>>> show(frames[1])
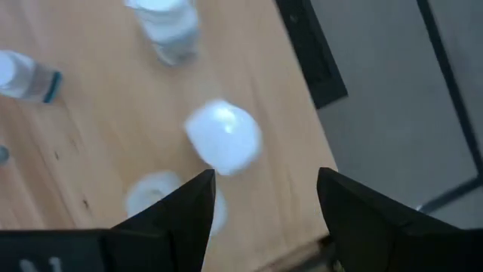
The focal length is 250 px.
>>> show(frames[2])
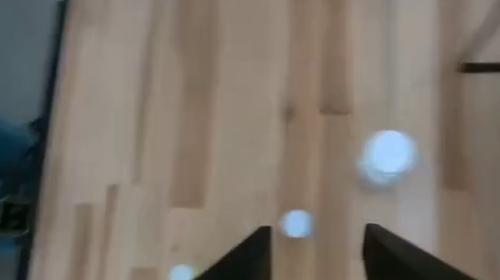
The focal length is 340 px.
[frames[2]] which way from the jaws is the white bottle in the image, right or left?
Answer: right
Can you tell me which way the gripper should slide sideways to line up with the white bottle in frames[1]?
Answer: left
